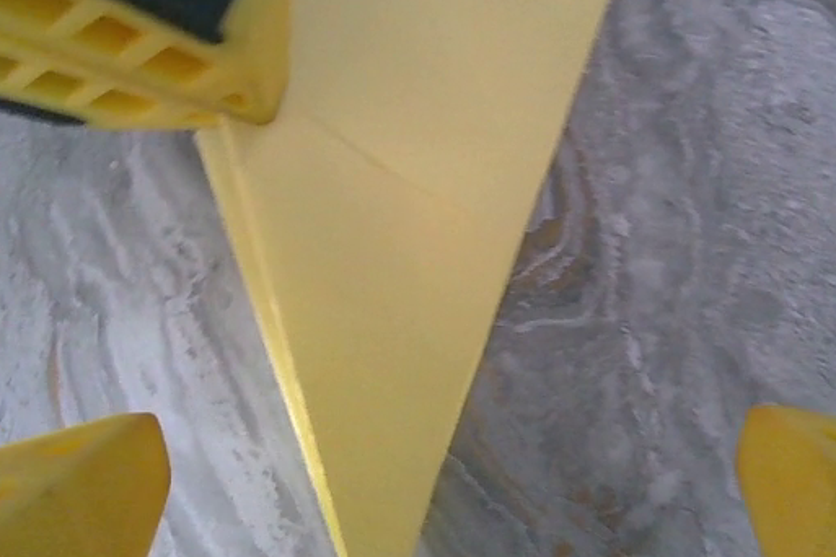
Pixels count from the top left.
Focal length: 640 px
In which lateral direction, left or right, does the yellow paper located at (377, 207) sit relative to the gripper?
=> left
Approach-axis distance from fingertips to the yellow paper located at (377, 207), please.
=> about 0.071m
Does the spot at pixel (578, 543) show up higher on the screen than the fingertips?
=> no
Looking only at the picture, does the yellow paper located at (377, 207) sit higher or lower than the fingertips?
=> higher
